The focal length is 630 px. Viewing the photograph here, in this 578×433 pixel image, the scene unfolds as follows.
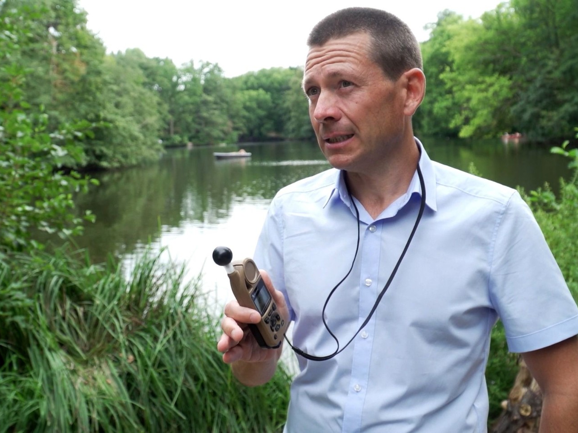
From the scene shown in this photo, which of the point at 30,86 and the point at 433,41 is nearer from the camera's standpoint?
the point at 30,86

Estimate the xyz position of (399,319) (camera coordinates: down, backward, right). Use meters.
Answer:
(0.25, -1.52, 0.27)

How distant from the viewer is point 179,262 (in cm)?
528

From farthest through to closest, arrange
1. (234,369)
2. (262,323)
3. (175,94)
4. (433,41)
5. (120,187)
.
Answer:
(175,94) > (433,41) > (120,187) > (234,369) > (262,323)

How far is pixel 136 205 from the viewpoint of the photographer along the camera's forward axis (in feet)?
59.9

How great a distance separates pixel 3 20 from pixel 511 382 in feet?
12.9

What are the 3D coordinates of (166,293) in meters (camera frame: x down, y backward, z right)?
(0.54, -4.39, -0.85)

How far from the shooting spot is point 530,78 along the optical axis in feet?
101

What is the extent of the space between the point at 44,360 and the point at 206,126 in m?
66.6

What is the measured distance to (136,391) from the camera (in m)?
3.74

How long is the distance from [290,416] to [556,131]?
29.8m

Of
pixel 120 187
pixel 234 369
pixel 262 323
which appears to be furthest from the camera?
pixel 120 187

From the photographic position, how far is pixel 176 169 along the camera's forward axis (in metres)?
31.6

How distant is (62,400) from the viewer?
3327 millimetres

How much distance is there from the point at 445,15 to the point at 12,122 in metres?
63.5

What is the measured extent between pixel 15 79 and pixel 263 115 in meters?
73.5

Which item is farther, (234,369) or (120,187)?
(120,187)

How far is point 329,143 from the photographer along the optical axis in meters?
1.60

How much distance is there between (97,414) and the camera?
3.36 m

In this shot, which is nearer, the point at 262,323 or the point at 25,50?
the point at 262,323

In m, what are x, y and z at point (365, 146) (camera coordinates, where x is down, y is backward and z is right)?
(-0.18, -1.59, 0.19)

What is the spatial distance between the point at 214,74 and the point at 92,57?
46.5m

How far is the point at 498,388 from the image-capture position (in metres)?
3.80
